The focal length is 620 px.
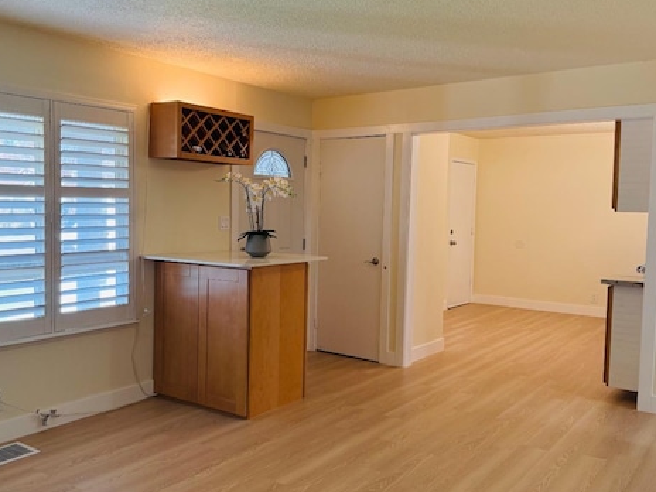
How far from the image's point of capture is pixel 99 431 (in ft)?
12.5

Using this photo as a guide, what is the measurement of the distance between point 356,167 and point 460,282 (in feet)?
12.5

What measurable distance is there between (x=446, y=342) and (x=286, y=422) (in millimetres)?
2821

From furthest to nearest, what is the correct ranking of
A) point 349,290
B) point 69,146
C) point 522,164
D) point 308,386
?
point 522,164, point 349,290, point 308,386, point 69,146

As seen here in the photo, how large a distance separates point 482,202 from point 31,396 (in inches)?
272

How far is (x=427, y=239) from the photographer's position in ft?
18.7

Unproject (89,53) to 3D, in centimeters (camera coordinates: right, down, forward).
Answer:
(-154, -125, 398)

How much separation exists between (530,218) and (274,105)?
4724 mm

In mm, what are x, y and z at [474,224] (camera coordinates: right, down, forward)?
(2159, -325, 9153)

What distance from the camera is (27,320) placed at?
3.70m

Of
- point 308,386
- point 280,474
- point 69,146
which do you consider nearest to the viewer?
point 280,474

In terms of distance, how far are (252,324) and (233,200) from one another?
142 cm

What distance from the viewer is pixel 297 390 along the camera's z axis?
446cm

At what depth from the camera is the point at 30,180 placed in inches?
143

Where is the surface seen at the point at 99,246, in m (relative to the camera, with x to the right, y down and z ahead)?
(-1.51, 0.00, 4.07)

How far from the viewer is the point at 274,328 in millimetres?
4204

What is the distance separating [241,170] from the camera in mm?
5152

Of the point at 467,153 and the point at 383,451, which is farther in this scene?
the point at 467,153

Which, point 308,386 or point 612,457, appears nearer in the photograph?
point 612,457

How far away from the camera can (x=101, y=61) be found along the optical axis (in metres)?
4.04

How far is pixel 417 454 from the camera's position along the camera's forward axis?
355cm

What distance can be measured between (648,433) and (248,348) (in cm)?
259
